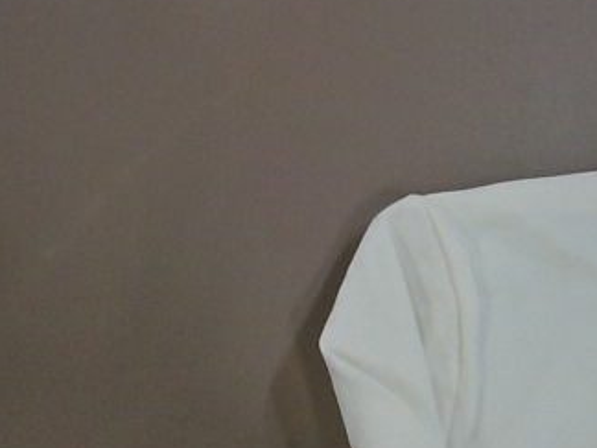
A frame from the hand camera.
### How far from the camera would you say the point at (257, 8) is?
0.310 m

### Measure the point at (203, 432) to the point at (164, 360), straight line.
0.024 m

### Can you estimate how far the point at (257, 8) is from the point at (408, 251)?
0.106 m

### Depth estimate for the point at (164, 360), please.
0.250 m

### Which would the camera see as farther away: the point at (87, 104) or the point at (203, 432)?
The point at (87, 104)

### From where this photo was taken, how far away is the point at (408, 251)?
0.276 m

### Compute the depth of the point at (94, 345) in camera coordinates.
0.248 m

